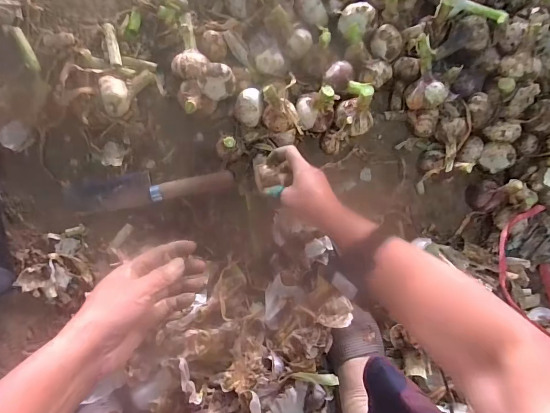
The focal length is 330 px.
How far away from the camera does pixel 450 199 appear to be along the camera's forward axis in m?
0.586

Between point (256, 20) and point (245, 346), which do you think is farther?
point (256, 20)

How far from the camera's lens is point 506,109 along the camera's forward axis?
1.687 ft

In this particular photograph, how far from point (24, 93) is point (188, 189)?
258 millimetres

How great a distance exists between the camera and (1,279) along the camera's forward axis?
1.389 ft

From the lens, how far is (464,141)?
519 mm

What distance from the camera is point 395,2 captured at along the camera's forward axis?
0.481 meters

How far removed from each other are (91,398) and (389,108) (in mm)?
614

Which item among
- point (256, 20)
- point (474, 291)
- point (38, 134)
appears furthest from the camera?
point (256, 20)

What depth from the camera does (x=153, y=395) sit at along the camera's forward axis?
46.0 cm

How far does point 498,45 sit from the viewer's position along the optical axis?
51.9 cm

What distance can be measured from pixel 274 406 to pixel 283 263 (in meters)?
0.199

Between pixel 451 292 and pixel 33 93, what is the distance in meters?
0.571

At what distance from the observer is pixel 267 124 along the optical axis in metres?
0.489

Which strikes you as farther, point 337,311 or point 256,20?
point 256,20

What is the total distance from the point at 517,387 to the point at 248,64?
0.498 m

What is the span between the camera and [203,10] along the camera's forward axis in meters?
0.507

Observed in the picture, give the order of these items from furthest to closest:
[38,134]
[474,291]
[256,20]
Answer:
[256,20] > [38,134] > [474,291]

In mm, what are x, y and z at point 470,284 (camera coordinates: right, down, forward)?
(167, 66, 280)

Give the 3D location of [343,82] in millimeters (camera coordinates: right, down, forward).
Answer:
(103, -186, 493)

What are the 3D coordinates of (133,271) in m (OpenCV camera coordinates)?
(-0.135, 0.062, 0.314)

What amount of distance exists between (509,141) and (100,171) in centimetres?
63.5
